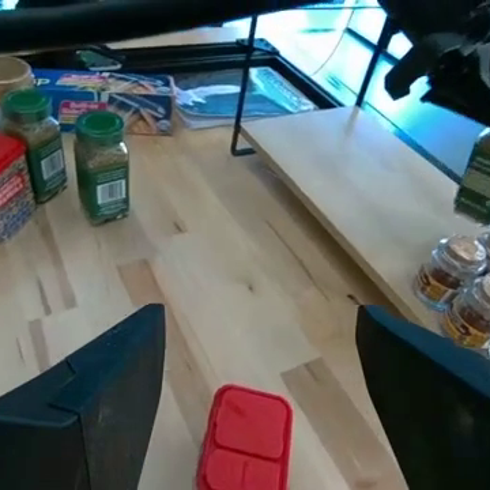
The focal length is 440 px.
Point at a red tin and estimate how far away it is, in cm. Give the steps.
Position in the image: (248, 436)
Endpoints: (205, 435), (292, 443)
Apparent size = sqrt((292 - 205)^2 + (443 - 435)^2) = 87 px
Physical size ≈ 4.9 cm
Distance from the camera = focal length * physical size / apparent size = 440 * 4.9 / 87 = 24.8 cm
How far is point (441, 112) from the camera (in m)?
2.749
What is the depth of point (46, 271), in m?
0.407
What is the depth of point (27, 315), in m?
0.372
